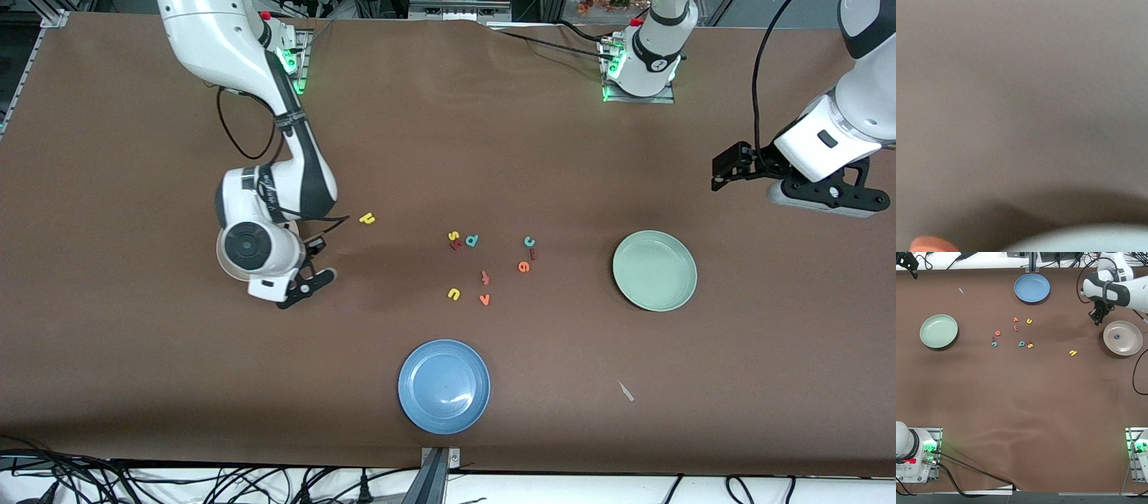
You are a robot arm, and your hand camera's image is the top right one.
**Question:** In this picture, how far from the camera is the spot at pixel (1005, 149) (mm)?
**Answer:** 221 millimetres

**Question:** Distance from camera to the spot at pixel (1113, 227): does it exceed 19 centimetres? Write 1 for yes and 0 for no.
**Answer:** 1

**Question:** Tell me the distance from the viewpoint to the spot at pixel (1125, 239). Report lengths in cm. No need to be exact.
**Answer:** 22 centimetres

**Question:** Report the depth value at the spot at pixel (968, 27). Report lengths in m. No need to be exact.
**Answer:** 0.20 metres

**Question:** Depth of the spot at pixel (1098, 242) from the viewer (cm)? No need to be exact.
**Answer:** 23 centimetres

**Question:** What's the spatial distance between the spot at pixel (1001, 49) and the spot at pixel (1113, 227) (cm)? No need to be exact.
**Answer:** 11 centimetres

